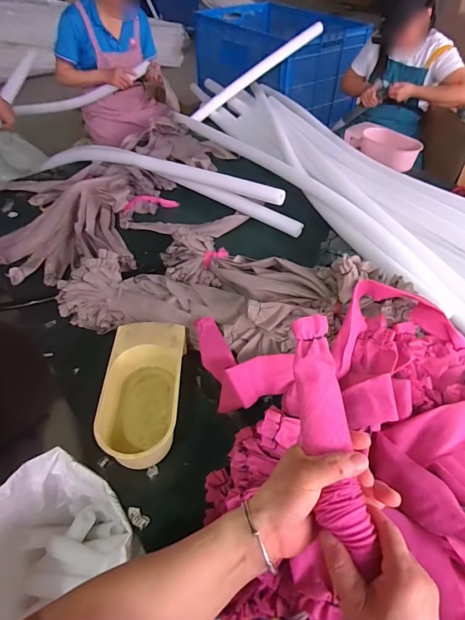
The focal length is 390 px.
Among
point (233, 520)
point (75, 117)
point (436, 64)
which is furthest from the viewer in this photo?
point (75, 117)

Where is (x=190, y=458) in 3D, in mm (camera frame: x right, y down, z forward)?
(-78, 278, 729)

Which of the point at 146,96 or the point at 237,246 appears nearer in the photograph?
the point at 237,246

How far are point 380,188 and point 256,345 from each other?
2.067ft

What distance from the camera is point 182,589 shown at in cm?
31.9

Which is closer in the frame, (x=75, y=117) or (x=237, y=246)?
(x=237, y=246)

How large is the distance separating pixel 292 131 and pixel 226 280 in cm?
73.2

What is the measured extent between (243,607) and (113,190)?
1022mm

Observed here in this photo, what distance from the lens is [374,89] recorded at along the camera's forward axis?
5.510ft

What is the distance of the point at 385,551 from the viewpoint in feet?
1.05

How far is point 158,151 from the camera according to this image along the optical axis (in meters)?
1.37

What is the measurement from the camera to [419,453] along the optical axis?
0.59 meters

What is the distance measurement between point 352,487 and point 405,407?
338 millimetres

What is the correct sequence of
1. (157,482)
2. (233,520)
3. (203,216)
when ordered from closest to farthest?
(233,520)
(157,482)
(203,216)

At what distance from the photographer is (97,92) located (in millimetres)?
1504

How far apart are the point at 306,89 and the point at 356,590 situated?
2.19 metres

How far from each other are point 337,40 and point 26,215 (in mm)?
1745

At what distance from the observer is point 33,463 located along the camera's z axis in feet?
2.25

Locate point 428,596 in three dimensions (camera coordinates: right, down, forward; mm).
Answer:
(148, 216, 295)

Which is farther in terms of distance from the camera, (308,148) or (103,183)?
(308,148)

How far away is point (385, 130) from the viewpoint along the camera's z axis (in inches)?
54.43

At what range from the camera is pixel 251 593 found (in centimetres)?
52.8

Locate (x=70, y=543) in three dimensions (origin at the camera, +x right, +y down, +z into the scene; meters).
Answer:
(-0.362, 0.521, 0.872)
